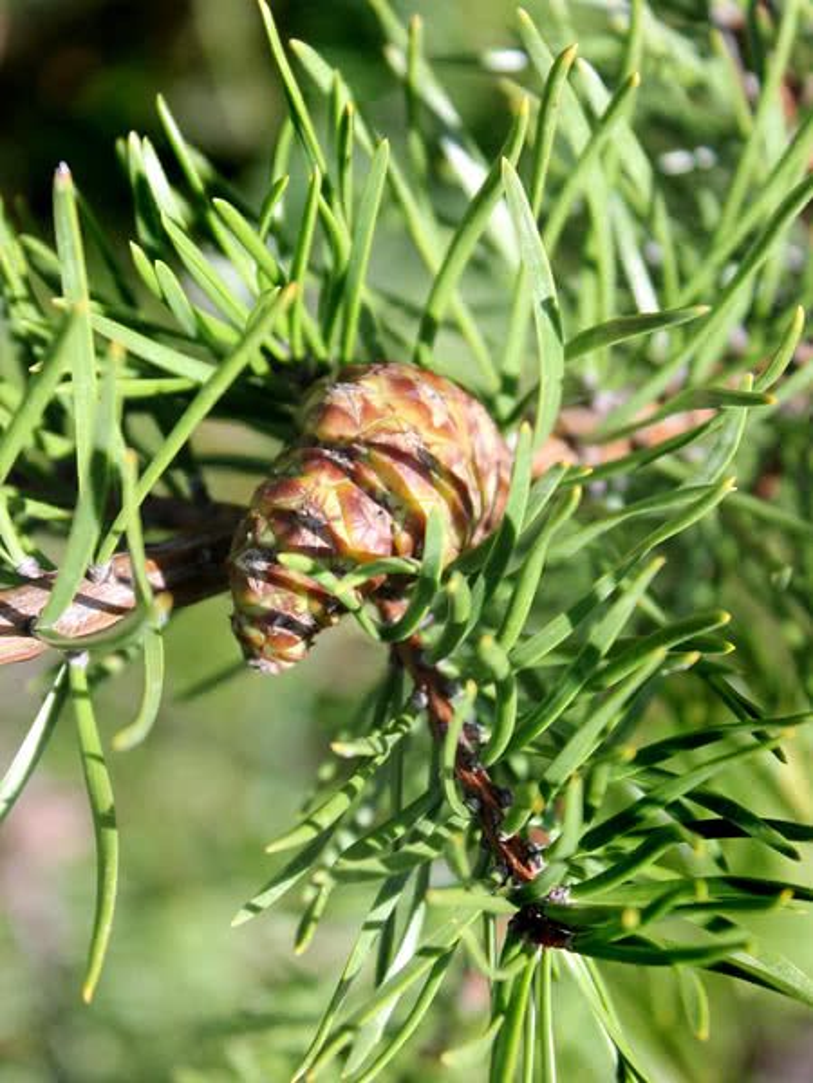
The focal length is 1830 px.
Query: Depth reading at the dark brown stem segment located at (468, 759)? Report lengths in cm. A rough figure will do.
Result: 18 cm
